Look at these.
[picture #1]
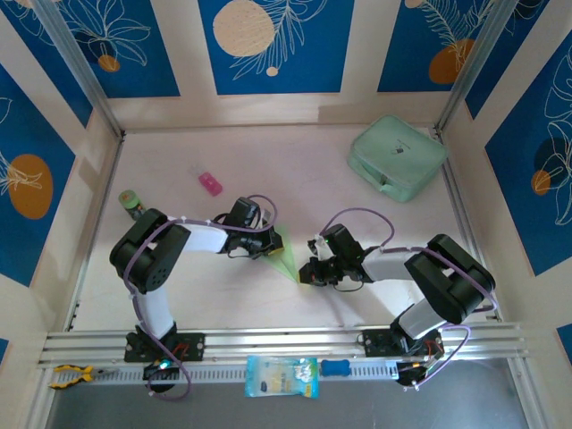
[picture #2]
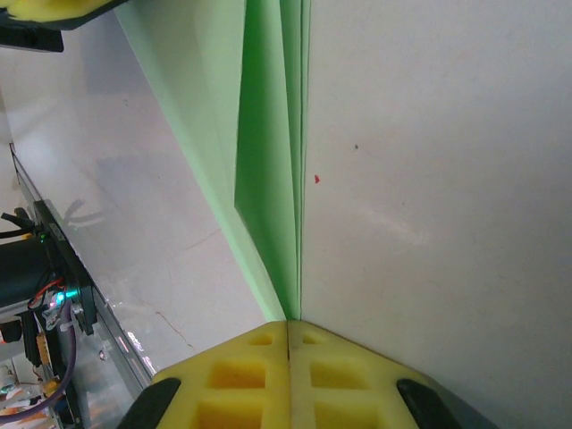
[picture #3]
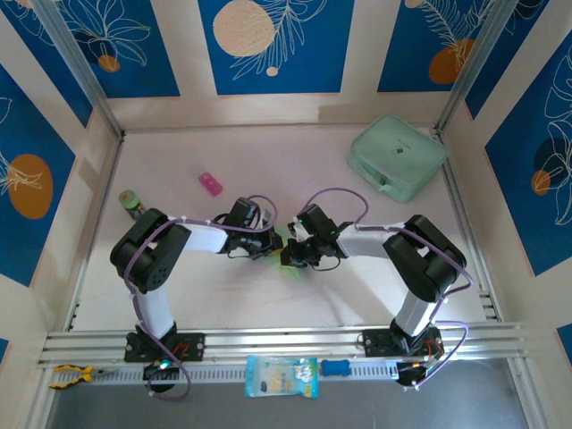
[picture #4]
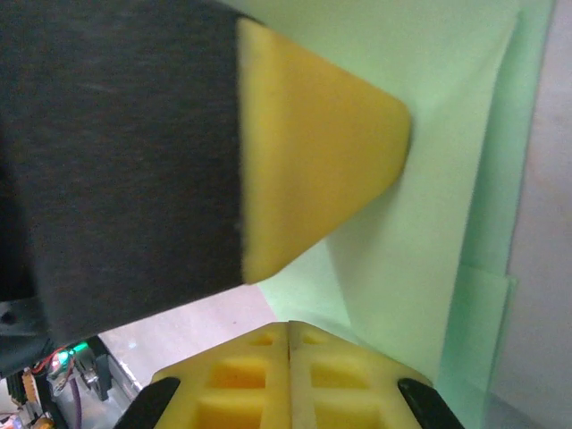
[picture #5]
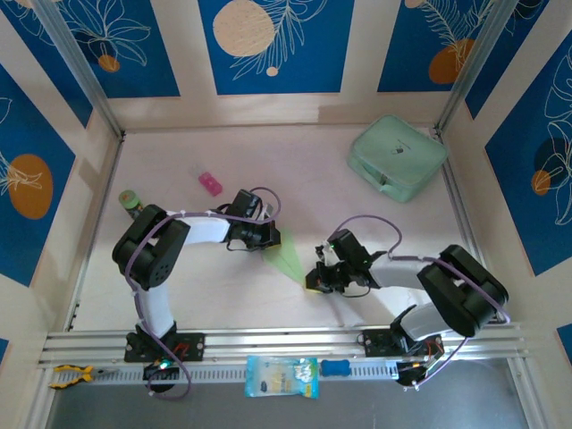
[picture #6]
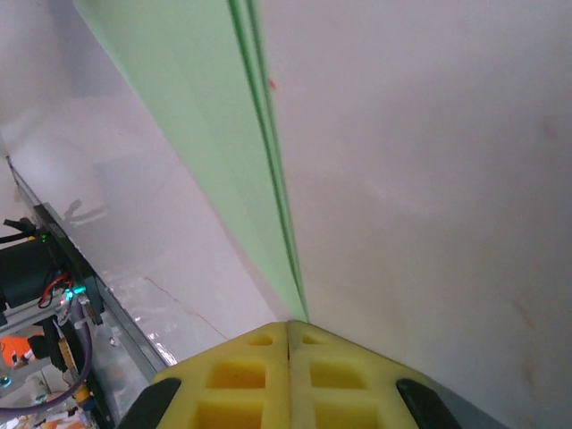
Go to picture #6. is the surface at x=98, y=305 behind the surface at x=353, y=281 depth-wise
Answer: yes
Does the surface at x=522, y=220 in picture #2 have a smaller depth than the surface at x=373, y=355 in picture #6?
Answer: yes
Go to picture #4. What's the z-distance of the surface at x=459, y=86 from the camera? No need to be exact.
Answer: approx. 0.06 meters
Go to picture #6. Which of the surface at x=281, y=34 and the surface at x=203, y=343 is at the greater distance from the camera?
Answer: the surface at x=203, y=343
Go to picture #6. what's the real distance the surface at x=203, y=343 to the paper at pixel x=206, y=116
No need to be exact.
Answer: approx. 0.10 meters
